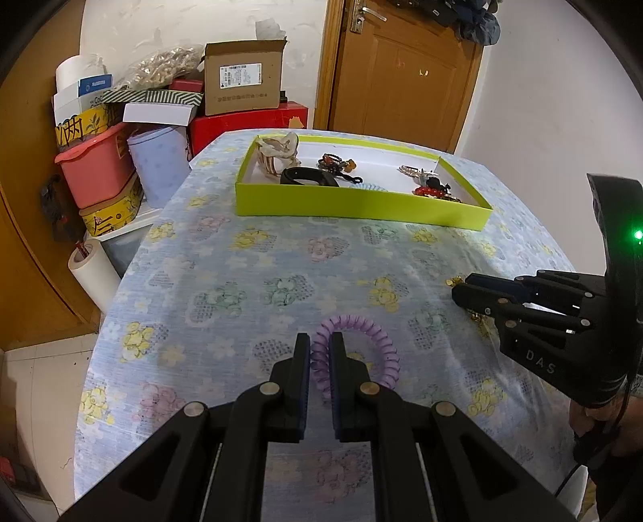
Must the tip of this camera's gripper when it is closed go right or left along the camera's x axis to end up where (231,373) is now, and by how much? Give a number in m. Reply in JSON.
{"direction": "left", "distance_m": 0.047}

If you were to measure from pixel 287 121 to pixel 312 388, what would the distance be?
82.7 centimetres

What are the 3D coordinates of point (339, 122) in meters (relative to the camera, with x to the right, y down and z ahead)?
(0.090, -0.638, 0.885)

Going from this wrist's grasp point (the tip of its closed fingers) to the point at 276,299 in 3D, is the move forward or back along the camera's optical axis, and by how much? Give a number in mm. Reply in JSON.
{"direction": "forward", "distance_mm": 27}

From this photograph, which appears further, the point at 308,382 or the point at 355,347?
the point at 355,347

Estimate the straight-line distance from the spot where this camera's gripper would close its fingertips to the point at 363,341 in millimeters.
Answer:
31

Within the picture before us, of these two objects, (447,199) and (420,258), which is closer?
(420,258)

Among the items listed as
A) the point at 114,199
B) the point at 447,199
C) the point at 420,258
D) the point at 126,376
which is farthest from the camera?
the point at 114,199

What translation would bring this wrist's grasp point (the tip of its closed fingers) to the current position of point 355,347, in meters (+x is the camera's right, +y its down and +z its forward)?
(0.022, 0.008, 0.010)

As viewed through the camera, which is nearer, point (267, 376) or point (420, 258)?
point (267, 376)

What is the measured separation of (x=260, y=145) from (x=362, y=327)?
242 millimetres

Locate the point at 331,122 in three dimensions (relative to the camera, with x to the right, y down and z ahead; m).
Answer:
(0.056, -0.638, 0.885)

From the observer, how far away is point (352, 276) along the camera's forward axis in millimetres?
178

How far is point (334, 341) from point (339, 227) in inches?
5.10

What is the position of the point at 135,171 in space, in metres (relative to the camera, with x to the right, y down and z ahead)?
(-0.627, -0.357, 0.619)

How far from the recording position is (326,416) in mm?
112

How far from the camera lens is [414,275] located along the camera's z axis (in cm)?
18.5

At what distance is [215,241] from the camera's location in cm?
18.8

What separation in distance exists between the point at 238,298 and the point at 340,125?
994mm

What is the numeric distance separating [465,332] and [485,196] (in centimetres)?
30.0

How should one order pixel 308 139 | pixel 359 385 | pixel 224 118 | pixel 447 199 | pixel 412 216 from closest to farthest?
pixel 359 385, pixel 412 216, pixel 447 199, pixel 308 139, pixel 224 118

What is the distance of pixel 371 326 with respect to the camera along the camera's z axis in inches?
5.26

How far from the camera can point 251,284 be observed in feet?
0.54

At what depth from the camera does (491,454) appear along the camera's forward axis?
0.136ft

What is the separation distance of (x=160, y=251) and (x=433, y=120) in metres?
1.36

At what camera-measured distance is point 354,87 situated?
2.537 ft

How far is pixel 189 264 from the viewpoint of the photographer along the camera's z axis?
6.68 inches
